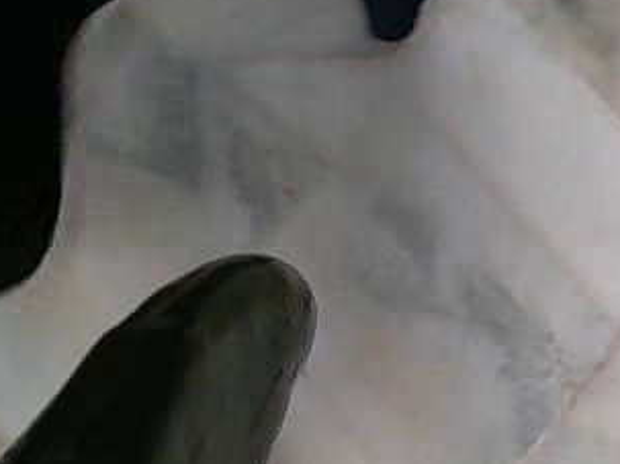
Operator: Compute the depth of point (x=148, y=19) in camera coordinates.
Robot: 0.742 meters.
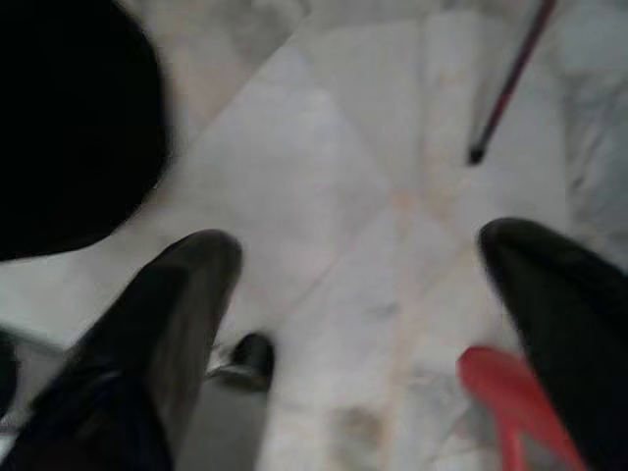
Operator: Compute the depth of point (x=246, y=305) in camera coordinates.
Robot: 0.635 meters.
